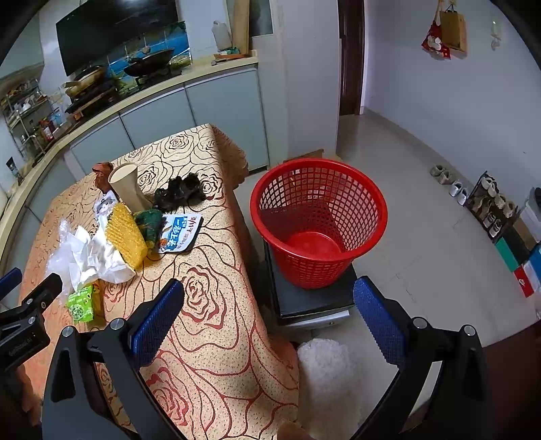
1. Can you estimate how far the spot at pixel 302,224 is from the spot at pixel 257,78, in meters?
Close to 0.884 meters.
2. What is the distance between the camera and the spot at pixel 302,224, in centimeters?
That's 46.6 centimeters.
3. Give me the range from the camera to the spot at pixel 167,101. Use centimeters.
Around 81.1 centimeters.
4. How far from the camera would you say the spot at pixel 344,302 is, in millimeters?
Close to 377 millimeters.
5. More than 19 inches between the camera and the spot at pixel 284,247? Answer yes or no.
no
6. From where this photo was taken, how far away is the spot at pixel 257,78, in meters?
Depth: 0.902 meters.
